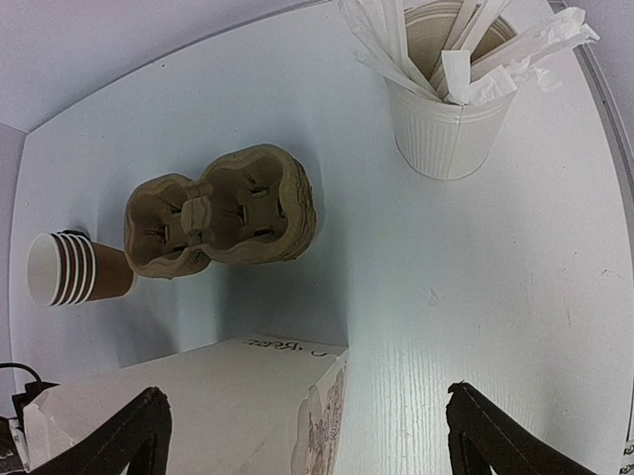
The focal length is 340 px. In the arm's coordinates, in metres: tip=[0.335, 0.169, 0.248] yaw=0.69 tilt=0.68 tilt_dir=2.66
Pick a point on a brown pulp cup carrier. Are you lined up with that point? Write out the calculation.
Brown pulp cup carrier: at (248, 213)
Where the gripper would land, going straight down: (384, 326)
Error right in the picture ≈ -0.128 m
Error up in the picture ≈ 0.117 m
Picture right, in the arm's axes = (cos(yaw), sin(yaw)) = (cos(0.69), sin(0.69)) = (0.771, 0.637)
Picture up, in the arm's axes = (-sin(yaw), cos(yaw)) = (-0.637, 0.771)
Move = error right × picture right + error up × picture up = -0.128 × (0.771, 0.637) + 0.117 × (-0.637, 0.771) = (-0.173, 0.009) m
New position = tip + move = (0.335, 0.169) + (-0.173, 0.009) = (0.162, 0.178) m
Distance to move = √((-0.173)² + 0.009²) = 0.173 m
Lined up (within 0.02 m)? 0.173 ≥ 0.02, so no
